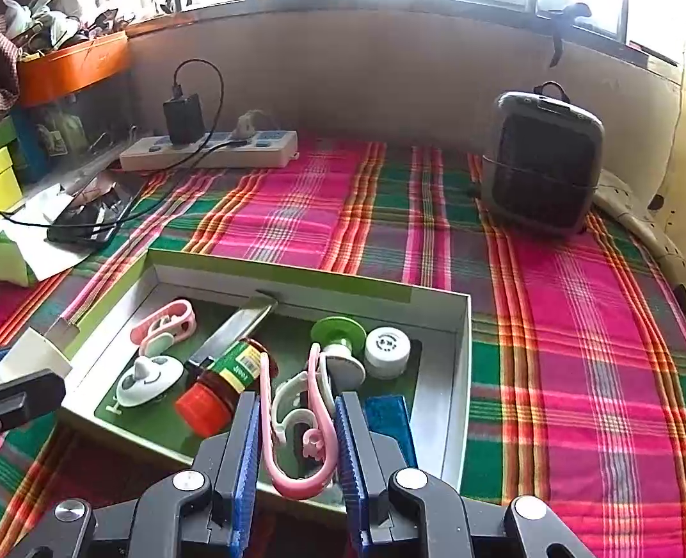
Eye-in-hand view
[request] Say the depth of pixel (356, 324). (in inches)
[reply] It's roughly 9.0 inches from the lens.
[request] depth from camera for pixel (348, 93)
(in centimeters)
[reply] The camera is 53.9 centimeters from pixel (348, 93).
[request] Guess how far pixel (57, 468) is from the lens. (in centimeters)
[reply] Close to 17.2 centimeters.
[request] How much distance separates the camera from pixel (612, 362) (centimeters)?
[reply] Around 24.5 centimeters.
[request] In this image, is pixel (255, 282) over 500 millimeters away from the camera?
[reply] no
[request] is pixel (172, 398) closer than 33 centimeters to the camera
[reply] yes
